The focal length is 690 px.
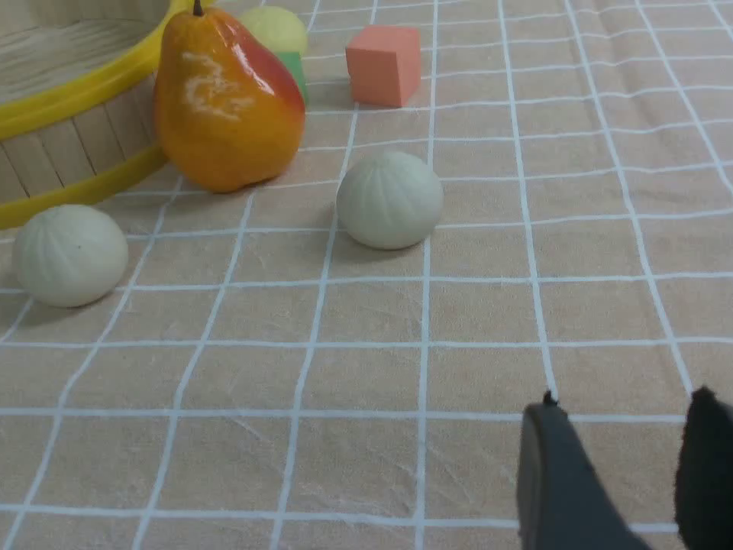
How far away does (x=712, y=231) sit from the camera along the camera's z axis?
319 millimetres

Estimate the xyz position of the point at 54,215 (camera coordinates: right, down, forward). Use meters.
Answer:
(-0.145, -0.028, 0.319)

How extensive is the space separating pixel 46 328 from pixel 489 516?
21.6 cm

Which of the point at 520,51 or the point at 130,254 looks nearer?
the point at 130,254

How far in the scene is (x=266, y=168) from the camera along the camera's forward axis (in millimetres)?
375

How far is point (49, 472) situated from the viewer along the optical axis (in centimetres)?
25.9

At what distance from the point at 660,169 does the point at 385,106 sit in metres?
0.17

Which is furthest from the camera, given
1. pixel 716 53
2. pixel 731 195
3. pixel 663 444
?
pixel 716 53

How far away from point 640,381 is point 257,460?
0.14 metres

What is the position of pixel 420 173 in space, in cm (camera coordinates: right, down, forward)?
(2.5, -4.7, 32.0)

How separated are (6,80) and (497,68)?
0.33 metres

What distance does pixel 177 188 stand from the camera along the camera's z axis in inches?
15.57

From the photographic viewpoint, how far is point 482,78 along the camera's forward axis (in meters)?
0.45

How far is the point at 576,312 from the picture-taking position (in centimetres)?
29.0

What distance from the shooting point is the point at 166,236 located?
0.36 meters

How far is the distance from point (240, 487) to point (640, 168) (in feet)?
0.84

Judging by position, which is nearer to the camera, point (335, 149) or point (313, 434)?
point (313, 434)

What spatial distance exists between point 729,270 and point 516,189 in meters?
0.11

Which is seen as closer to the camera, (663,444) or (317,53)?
(663,444)

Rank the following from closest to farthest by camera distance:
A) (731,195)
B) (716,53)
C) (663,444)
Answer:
(663,444) → (731,195) → (716,53)

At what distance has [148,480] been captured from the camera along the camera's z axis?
9.88 inches

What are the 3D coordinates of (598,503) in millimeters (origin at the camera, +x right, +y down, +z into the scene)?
(29, 28, 87)

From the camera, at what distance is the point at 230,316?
0.31 metres
